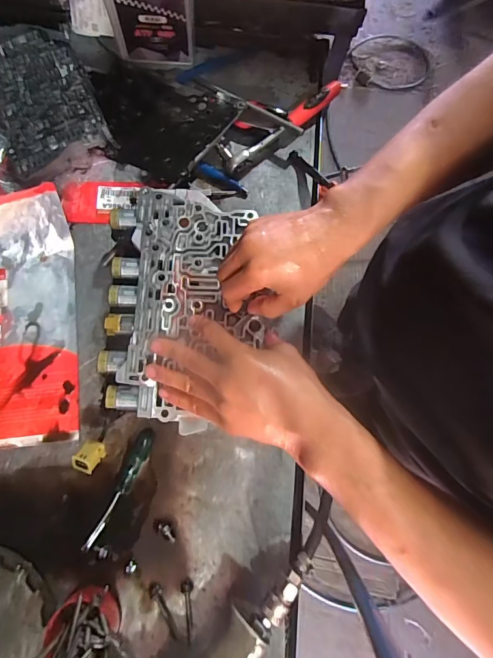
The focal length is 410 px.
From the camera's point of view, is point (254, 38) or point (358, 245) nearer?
point (358, 245)

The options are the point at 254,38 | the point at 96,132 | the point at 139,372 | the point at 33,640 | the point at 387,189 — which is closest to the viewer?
the point at 387,189

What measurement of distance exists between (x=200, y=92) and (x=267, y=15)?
0.16 metres

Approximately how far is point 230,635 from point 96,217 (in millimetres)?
496

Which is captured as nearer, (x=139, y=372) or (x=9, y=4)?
(x=139, y=372)

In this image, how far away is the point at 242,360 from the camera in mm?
362

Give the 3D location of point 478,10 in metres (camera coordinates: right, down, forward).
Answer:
(0.900, -1.236, 1.477)

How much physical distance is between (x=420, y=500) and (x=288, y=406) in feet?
0.36

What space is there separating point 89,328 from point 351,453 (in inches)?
13.88

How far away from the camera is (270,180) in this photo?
1.861 feet

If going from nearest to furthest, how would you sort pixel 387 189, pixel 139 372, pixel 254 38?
pixel 387 189 < pixel 139 372 < pixel 254 38

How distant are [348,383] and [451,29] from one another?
162.8 cm

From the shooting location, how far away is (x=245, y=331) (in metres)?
0.44

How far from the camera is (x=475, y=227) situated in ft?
1.00

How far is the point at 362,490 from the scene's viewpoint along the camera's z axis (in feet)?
1.09

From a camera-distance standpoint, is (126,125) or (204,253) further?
(126,125)

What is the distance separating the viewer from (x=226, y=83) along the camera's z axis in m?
0.58

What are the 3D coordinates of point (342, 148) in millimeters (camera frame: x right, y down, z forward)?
(352, -672, 1460)

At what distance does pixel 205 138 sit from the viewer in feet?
1.77

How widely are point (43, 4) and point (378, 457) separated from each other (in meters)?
0.78

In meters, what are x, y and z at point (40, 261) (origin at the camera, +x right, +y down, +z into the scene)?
(-0.276, -0.091, 0.522)

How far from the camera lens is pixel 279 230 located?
35.8 cm

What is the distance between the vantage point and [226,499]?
0.51 m
